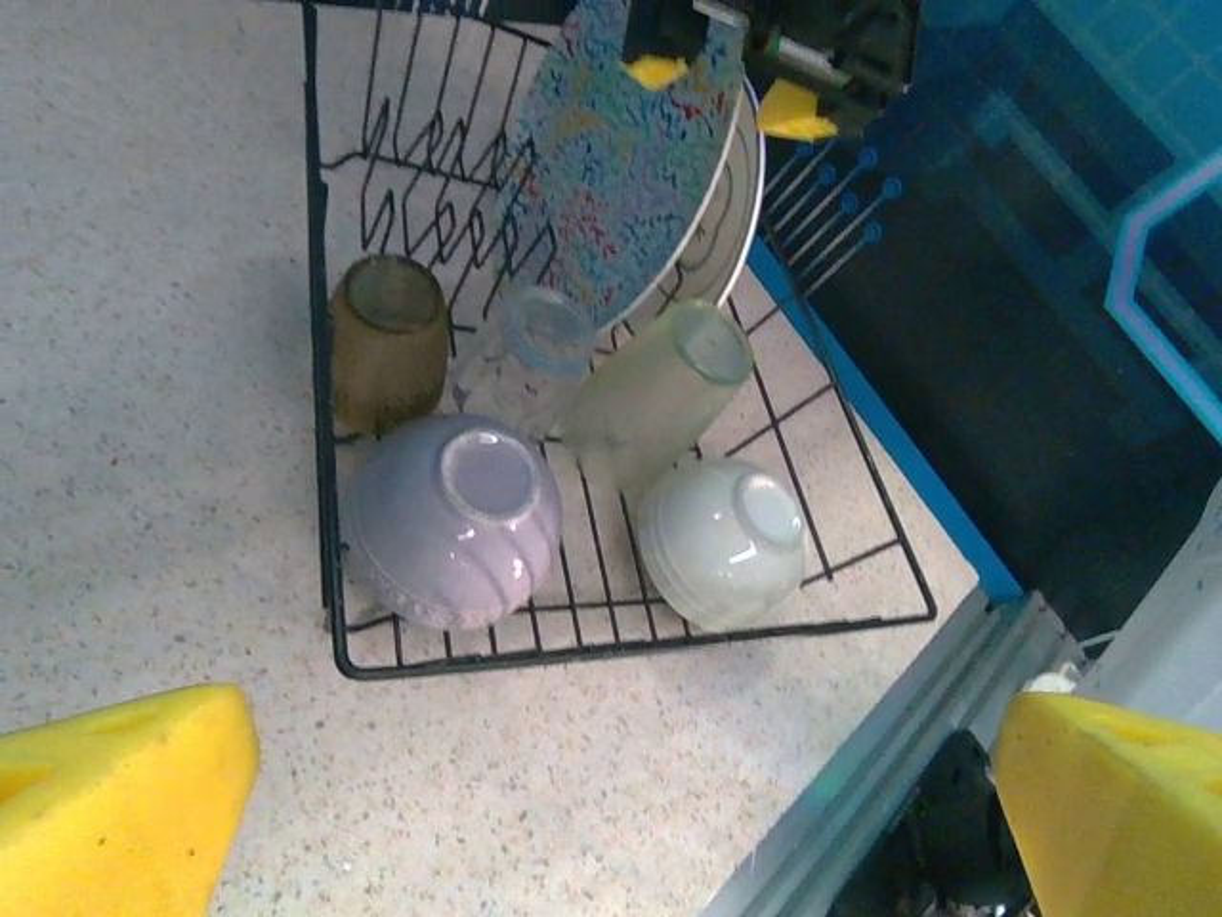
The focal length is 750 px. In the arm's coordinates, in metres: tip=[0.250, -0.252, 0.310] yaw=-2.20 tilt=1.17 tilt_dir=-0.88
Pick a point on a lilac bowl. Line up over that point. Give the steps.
Lilac bowl: pixel (455, 518)
Where the gripper would land: (256, 903)
Error right in the image ≈ 0.032 m
Error up in the image ≈ 0.148 m
Image right, in the arm's axes = (cos(yaw), sin(yaw)) = (cos(-2.20), sin(-2.20)) = (-0.589, -0.808)
Image up, in the arm's axes = (-sin(yaw), cos(yaw)) = (0.808, -0.589)
Move = error right × image right + error up × image up = 0.032 × (-0.589, -0.808) + 0.148 × (0.808, -0.589) = (0.101, -0.113) m
New position = tip + move = (0.250, -0.252) + (0.101, -0.113) = (0.351, -0.365) m
Distance to move = √(0.101² + (-0.113)²) = 0.152 m
Lined up to begin with (within 0.02 m)? 0.152 ≥ 0.02, so no
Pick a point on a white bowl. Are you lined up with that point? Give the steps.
White bowl: pixel (722, 537)
Where the gripper would land: (256, 903)
Error right in the image ≈ 0.190 m
Error up in the image ≈ 0.188 m
Image right, in the arm's axes = (cos(yaw), sin(yaw)) = (cos(-2.20), sin(-2.20)) = (-0.589, -0.808)
Image up, in the arm's axes = (-sin(yaw), cos(yaw)) = (0.808, -0.589)
Move = error right × image right + error up × image up = 0.190 × (-0.589, -0.808) + 0.188 × (0.808, -0.589) = (0.040, -0.264) m
New position = tip + move = (0.250, -0.252) + (0.040, -0.264) = (0.290, -0.516) m
Distance to move = √(0.040² + (-0.264)²) = 0.267 m
Lined up (within 0.02 m)? 0.267 ≥ 0.02, so no
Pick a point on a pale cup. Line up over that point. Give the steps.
Pale cup: pixel (659, 371)
Where the gripper would land: (256, 903)
Error right in the image ≈ 0.119 m
Error up in the image ≈ 0.248 m
Image right, in the arm's axes = (cos(yaw), sin(yaw)) = (cos(-2.20), sin(-2.20)) = (-0.589, -0.808)
Image up, in the arm's axes = (-sin(yaw), cos(yaw)) = (0.808, -0.589)
Move = error right × image right + error up × image up = 0.119 × (-0.589, -0.808) + 0.248 × (0.808, -0.589) = (0.130, -0.242) m
New position = tip + move = (0.250, -0.252) + (0.130, -0.242) = (0.380, -0.494) m
Distance to move = √(0.130² + (-0.242)²) = 0.275 m
Lined up to begin with (within 0.02 m)? 0.275 ≥ 0.02, so no
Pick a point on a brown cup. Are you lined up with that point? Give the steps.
Brown cup: pixel (390, 339)
Where the gripper would land: (256, 903)
Error right in the image ≈ -0.017 m (measured in the arm's xy plane; from this camera angle, the point appears right of the landing spot)
Error up in the image ≈ 0.227 m
Image right, in the arm's axes = (cos(yaw), sin(yaw)) = (cos(-2.20), sin(-2.20)) = (-0.589, -0.808)
Image up, in the arm's axes = (-sin(yaw), cos(yaw)) = (0.808, -0.589)
Move = error right × image right + error up × image up = -0.017 × (-0.589, -0.808) + 0.227 × (0.808, -0.589) = (0.193, -0.120) m
New position = tip + move = (0.250, -0.252) + (0.193, -0.120) = (0.443, -0.372) m
Distance to move = √(0.193² + (-0.120)²) = 0.227 m
Lined up (within 0.02 m)? 0.227 ≥ 0.02, so no
